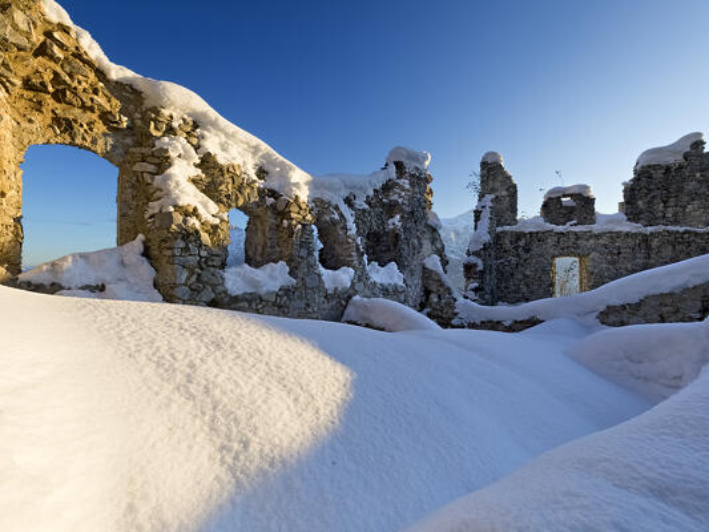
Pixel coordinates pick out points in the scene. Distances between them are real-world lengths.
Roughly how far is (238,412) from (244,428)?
2.8 inches

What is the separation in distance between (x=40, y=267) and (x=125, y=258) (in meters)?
0.76

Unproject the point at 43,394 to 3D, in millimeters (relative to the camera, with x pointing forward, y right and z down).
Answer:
(963, -909, 373)

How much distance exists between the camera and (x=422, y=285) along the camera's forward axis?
8390 mm

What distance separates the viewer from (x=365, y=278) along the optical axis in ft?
22.1

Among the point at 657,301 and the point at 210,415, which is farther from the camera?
the point at 657,301

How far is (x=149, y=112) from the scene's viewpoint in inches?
163

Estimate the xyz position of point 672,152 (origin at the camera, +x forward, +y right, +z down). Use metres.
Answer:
(10.81, 10.52, -3.78)

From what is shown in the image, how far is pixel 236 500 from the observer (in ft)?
2.86

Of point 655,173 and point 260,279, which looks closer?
point 260,279

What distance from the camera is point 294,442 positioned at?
3.51ft

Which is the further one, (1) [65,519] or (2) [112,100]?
(2) [112,100]

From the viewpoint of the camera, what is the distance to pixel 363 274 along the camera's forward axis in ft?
22.0

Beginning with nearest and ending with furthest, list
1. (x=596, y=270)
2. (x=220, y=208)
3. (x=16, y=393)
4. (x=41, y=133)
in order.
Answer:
1. (x=16, y=393)
2. (x=41, y=133)
3. (x=220, y=208)
4. (x=596, y=270)

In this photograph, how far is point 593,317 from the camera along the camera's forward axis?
5.09m

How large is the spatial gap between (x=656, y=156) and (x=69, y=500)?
15.4 metres

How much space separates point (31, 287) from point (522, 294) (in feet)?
37.3

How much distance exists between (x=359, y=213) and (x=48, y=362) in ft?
20.3

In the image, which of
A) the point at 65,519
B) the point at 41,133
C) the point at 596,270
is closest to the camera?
the point at 65,519

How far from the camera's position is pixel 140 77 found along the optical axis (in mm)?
4152

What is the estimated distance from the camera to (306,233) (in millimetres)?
5652

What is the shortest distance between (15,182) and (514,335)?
5441mm

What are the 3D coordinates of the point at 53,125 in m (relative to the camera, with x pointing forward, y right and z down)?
(3.54, -3.23, -1.51)
